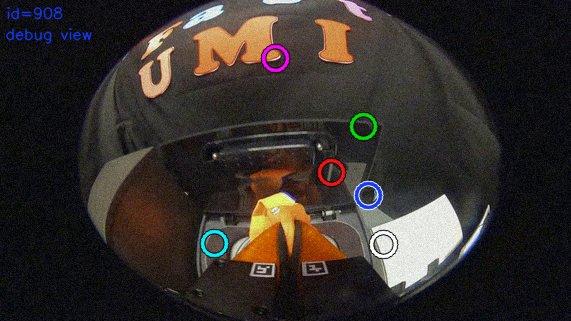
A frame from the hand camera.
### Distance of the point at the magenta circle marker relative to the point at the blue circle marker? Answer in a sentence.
As the crow flies, the point at the blue circle marker to the point at the magenta circle marker is 1245 millimeters.

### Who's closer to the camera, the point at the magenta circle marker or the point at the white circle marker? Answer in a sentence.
Of the point at the magenta circle marker and the point at the white circle marker, the camera is closer to the point at the white circle marker.

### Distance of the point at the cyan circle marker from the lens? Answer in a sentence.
Seen from the camera, the point at the cyan circle marker lies at a depth of 253 millimeters.

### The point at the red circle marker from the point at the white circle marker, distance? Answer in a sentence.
A straight line from the point at the red circle marker to the point at the white circle marker would be 285 millimeters long.

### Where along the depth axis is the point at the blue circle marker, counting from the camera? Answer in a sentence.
As far as I can tell, the point at the blue circle marker is 1087 millimeters from the camera.

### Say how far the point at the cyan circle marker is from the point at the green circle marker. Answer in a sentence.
The vector from the point at the cyan circle marker to the point at the green circle marker has a length of 382 millimeters.

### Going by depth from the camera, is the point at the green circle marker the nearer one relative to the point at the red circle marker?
Yes

